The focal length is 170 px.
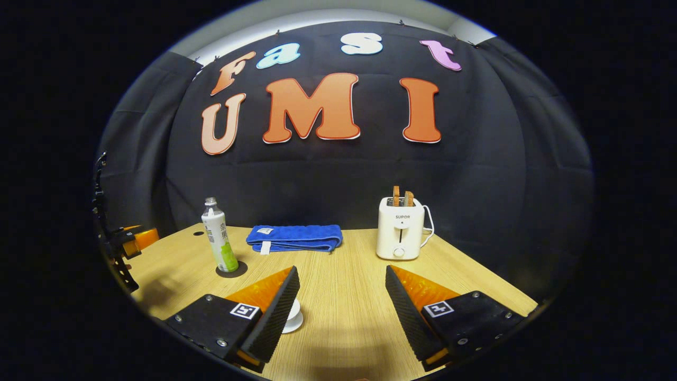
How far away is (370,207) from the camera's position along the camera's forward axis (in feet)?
2.105

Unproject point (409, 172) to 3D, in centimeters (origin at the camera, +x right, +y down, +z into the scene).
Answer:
(26.1, -9.7, 59.3)

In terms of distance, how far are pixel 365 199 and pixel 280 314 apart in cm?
57.6

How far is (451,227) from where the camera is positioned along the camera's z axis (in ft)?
2.010

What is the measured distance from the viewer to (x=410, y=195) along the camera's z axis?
0.451 metres

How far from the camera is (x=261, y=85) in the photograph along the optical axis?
20.99 inches

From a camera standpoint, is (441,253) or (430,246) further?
(430,246)

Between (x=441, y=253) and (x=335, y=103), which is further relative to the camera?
(x=335, y=103)

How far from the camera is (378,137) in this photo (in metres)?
0.567

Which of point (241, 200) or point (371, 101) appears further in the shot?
point (241, 200)

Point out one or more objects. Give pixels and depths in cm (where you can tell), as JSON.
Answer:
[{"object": "water bottle", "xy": [220, 240]}, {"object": "white toaster", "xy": [401, 227], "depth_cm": 38.4}, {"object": "wooden table", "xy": [344, 313], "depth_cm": 22.7}, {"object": "dark round coaster", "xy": [243, 269], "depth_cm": 36.0}, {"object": "folded blue towel", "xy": [295, 238], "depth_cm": 51.7}]

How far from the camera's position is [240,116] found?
0.569 metres

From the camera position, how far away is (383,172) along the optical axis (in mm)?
601

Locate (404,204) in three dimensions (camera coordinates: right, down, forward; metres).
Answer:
(0.190, 0.031, 0.470)

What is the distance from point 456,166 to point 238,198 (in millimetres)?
931

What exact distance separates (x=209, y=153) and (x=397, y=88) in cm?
87.4

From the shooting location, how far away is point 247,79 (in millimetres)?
526

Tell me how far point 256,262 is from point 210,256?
17.9 centimetres
